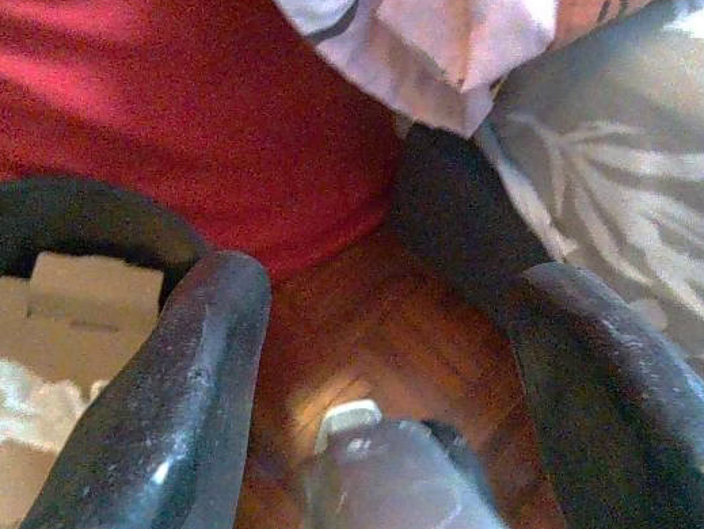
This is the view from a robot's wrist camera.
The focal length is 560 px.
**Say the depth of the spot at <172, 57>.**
36.6 cm

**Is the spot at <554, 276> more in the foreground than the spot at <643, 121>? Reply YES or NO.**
YES

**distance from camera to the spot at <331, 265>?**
68.4 cm

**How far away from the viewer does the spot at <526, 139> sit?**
41.9 cm

